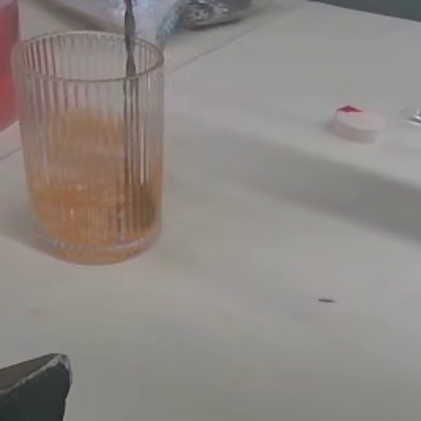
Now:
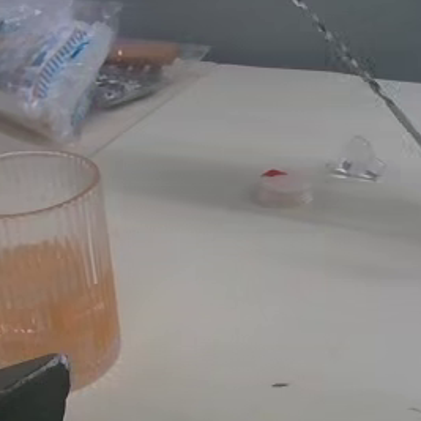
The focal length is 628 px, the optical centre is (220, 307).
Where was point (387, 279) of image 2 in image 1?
out of view
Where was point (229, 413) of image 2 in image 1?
[271, 319]
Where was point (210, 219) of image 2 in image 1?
[279, 145]
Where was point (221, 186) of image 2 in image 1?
[295, 116]
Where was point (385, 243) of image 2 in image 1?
out of view
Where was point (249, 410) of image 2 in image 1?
[291, 319]
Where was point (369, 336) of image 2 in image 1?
[418, 273]
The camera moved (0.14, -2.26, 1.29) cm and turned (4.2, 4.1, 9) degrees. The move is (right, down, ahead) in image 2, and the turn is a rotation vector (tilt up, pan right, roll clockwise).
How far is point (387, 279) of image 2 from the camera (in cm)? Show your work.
Match in image 1: out of view, so can't triangulate
Depth by eye ≈ 36.1 cm
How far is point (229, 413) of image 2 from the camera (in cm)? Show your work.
Match in image 1: (271, 319)
Lens distortion: small
Without the rotation = (271, 319) rotated by (-4.2, -4.1, -9) degrees = (231, 360)
Shift in y = 360 - 413 = -53 px
Pixels from centre = 360 - 307 = 53 px
Depth = (focal length * move down - pixels from centre * move ahead) / shift = (628 * (-2.26) - 53 * 1.29) / (-53) = (-1419.28 - 68.37) / (-53) = -1487.65 / (-53) = 28.1 cm
